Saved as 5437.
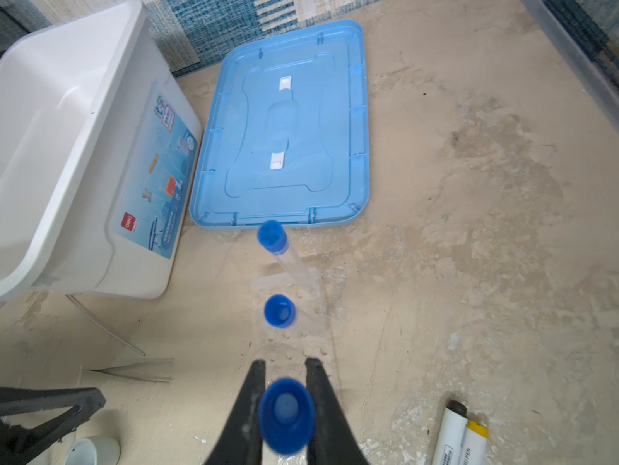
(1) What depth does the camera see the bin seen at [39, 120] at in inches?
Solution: 13.4 in
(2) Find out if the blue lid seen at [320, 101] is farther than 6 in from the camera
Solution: yep
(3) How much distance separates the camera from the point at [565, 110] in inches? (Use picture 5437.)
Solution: 12.5 in
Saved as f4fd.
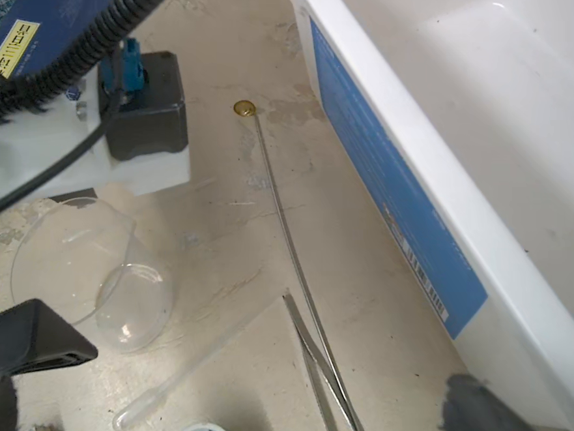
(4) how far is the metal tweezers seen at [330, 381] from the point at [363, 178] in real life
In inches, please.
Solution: 5.2 in
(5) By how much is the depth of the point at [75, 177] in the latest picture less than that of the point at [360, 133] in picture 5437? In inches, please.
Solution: 7.6 in
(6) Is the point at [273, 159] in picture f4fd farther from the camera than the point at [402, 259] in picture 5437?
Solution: yep
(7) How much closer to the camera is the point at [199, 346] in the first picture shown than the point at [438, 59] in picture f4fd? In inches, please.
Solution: 3.3 in
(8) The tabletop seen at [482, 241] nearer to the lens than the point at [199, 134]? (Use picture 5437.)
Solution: yep
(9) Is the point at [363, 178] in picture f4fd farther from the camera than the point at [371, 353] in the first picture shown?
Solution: yep
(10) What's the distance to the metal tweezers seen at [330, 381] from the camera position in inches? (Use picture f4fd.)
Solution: 11.9 in
